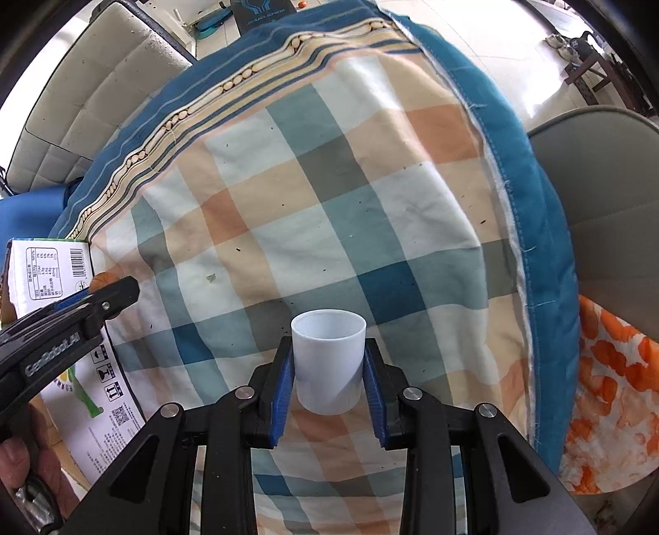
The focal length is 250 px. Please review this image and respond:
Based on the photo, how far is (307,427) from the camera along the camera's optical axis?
15.2 centimetres

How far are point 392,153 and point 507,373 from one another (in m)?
0.135

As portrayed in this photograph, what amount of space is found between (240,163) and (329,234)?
0.223 ft

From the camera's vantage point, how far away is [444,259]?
116mm

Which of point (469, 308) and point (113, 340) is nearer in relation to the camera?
point (469, 308)

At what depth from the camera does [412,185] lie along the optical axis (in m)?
0.109

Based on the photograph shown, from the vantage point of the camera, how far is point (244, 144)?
4.98 inches

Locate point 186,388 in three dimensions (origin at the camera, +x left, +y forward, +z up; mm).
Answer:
(114, 169, -88)

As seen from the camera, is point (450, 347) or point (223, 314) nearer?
point (450, 347)

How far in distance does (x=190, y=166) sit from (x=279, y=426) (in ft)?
0.517

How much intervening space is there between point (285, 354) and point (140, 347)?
17.1cm

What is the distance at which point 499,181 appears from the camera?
0.096 meters

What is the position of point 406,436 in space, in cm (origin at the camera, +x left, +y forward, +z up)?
(-2.4, 6.5, -4.8)

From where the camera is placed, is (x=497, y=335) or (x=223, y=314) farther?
(x=223, y=314)

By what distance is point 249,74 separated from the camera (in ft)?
0.372

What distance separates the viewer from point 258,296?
0.485 ft

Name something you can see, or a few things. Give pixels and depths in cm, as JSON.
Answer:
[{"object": "white cup", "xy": [328, 362], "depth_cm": 9.8}]

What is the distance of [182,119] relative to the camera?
128 mm
